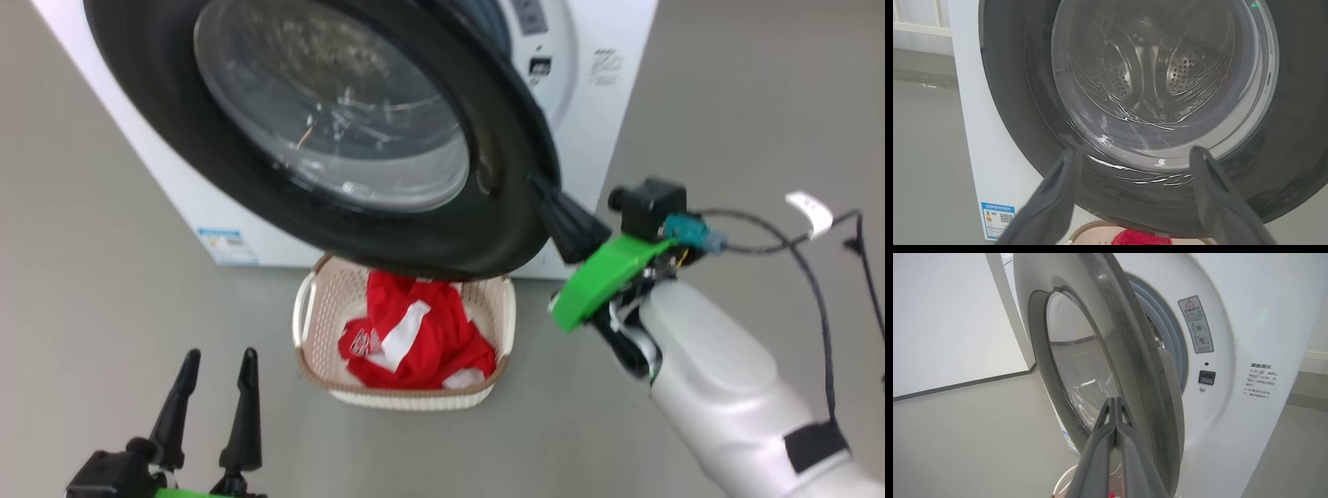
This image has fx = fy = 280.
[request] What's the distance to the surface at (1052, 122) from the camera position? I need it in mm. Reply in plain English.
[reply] From the lens, the surface at (1052, 122) is about 471 millimeters away.
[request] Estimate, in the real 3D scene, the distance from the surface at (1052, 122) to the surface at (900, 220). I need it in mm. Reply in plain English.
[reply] The surface at (1052, 122) and the surface at (900, 220) are 551 millimeters apart.
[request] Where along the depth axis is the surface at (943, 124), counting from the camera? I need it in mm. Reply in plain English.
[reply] By my estimate, the surface at (943, 124) is 1154 millimeters from the camera.
